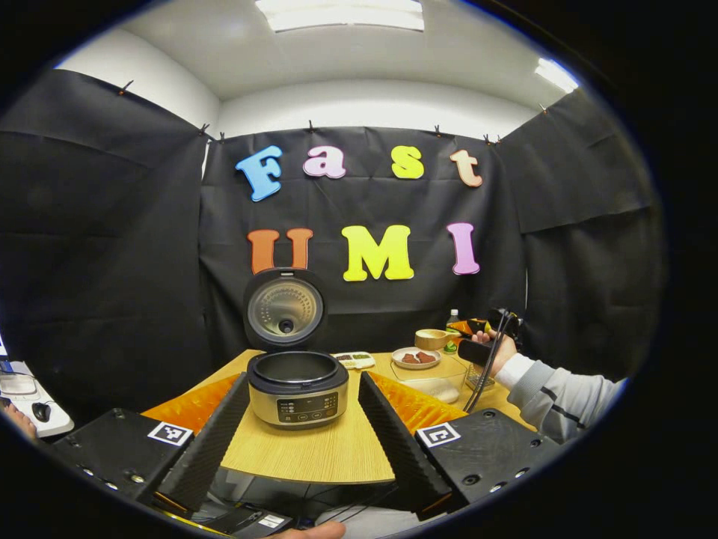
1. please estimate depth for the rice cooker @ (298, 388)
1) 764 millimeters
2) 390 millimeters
2) 390 millimeters
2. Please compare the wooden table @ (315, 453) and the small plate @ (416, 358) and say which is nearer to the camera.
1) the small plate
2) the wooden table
2) the wooden table
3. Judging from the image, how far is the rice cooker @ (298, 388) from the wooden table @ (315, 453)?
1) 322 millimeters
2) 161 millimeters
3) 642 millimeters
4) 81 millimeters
2) 161 millimeters
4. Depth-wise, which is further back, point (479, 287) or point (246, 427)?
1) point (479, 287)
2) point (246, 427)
1) point (479, 287)
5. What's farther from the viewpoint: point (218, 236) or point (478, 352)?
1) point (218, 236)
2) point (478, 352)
1) point (218, 236)
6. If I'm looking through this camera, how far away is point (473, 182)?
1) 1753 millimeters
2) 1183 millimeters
2) 1183 millimeters
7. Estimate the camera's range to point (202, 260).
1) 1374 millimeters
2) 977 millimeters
2) 977 millimeters
